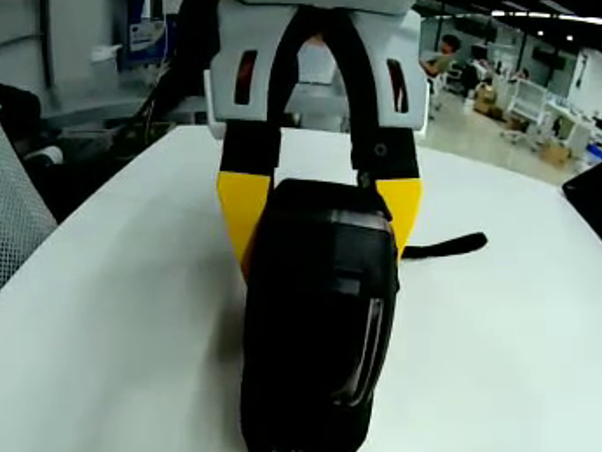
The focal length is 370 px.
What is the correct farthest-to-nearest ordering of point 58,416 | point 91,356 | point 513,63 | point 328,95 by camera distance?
point 513,63, point 328,95, point 91,356, point 58,416

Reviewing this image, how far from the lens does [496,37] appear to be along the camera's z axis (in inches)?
163.73

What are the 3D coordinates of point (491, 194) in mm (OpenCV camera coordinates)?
(211, -44, 377)

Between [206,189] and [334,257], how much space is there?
9.03 inches

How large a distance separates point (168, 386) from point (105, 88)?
4.301ft

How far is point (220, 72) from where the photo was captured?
0.474ft

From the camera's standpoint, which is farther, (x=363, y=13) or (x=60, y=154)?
(x=60, y=154)

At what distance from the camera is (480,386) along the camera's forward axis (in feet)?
0.515

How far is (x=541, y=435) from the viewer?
0.131m

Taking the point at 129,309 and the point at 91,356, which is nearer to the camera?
the point at 91,356

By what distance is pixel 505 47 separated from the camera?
4174 mm

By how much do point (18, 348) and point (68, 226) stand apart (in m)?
0.125

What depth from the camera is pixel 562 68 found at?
12.755 ft

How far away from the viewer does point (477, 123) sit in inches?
142.54

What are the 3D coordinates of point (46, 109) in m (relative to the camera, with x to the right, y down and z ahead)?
(-0.895, -0.476, 1.063)

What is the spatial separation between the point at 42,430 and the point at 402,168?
7.51 inches

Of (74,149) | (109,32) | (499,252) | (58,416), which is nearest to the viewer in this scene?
(58,416)

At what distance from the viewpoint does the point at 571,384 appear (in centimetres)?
16.0

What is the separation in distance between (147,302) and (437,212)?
0.810ft

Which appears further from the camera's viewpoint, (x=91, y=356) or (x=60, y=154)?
(x=60, y=154)

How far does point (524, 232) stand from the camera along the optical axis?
1.021ft

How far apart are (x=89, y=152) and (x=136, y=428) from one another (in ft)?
4.468

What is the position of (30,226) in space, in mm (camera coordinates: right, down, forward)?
(-213, -12, 239)
